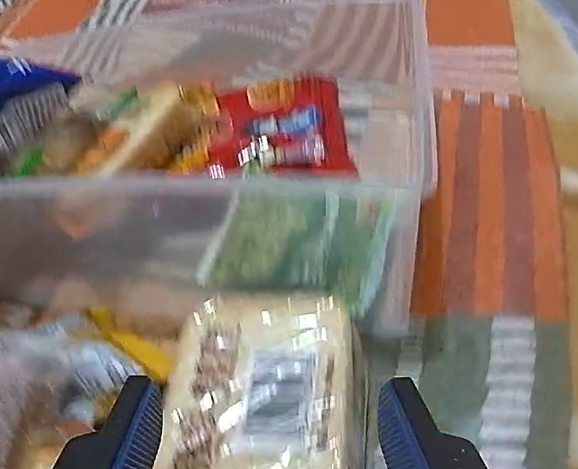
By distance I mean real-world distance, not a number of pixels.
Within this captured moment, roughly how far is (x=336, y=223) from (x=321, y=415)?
0.054 meters

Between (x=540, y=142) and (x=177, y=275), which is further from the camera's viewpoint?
(x=540, y=142)

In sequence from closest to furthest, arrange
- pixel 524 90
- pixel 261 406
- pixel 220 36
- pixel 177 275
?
1. pixel 261 406
2. pixel 177 275
3. pixel 220 36
4. pixel 524 90

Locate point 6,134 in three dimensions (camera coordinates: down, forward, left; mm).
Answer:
(-48, 218, 130)

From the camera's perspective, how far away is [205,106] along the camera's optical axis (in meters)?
0.263

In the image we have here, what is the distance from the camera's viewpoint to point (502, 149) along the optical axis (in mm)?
246

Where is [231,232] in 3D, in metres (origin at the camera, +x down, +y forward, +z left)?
(-0.001, 0.164, 0.018)

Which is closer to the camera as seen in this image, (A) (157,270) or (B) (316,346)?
(B) (316,346)

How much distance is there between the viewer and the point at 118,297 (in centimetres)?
21.4

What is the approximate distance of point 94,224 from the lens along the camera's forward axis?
18.0 centimetres

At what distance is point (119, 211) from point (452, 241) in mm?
131

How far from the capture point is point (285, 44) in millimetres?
275

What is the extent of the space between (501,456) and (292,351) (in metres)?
0.074

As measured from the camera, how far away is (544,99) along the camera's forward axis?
1.363 feet

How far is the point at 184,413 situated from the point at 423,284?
0.106 m

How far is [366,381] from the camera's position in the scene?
17.0cm

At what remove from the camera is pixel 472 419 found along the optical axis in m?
0.157

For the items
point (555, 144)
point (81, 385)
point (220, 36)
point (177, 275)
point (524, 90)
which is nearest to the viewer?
point (81, 385)

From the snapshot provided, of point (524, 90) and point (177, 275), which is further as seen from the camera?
point (524, 90)

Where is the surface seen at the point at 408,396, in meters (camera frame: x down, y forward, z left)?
(0.034, 0.106, -0.025)

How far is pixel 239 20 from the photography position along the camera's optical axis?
27.0 cm

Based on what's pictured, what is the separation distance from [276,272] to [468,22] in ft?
1.467

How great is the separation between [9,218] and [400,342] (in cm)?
15.6
